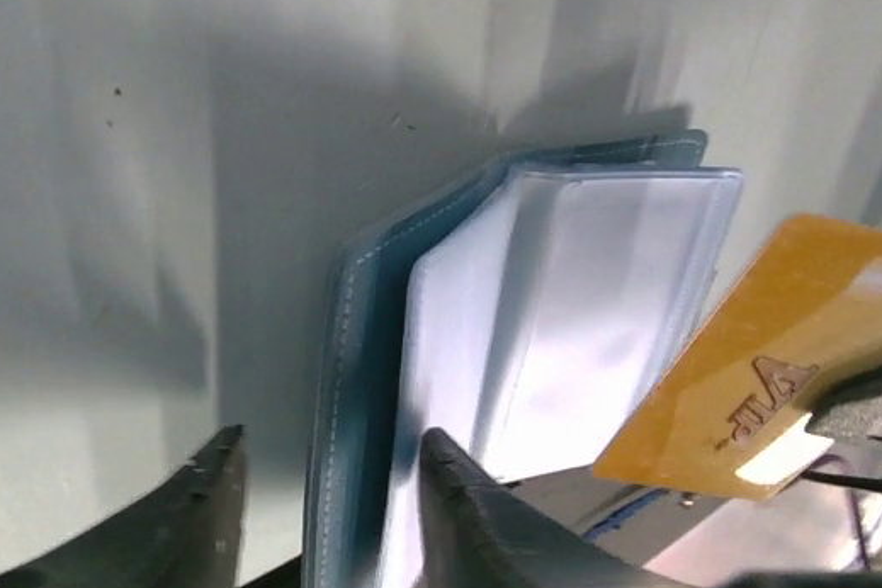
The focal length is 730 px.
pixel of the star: no star visible
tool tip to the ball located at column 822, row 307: no ball in this image
depth to the orange card located at column 804, row 356: 16 centimeters
